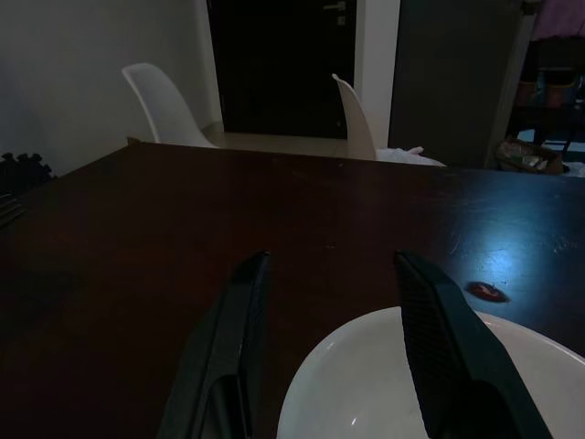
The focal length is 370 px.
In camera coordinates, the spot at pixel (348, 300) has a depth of 26.8 centimeters.
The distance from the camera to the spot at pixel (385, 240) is 33.7 centimeters.
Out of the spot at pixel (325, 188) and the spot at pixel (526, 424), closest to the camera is the spot at pixel (526, 424).
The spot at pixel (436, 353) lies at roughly 7.6 centimeters from the camera.
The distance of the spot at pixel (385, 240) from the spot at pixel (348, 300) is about 9.0 centimeters.
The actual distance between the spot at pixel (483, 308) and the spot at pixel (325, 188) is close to 22.8 centimeters.
